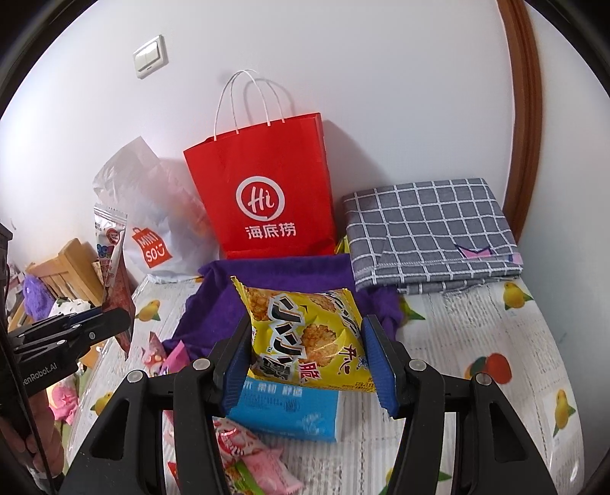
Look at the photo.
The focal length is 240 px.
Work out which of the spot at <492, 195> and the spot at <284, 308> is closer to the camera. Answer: The spot at <284, 308>
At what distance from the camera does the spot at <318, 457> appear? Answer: 19.5 centimetres
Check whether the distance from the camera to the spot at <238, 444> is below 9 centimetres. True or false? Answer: False
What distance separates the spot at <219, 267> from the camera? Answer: 45.4 centimetres
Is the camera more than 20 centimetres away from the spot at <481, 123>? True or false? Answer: True
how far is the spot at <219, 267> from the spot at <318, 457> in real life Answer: 38.5 centimetres
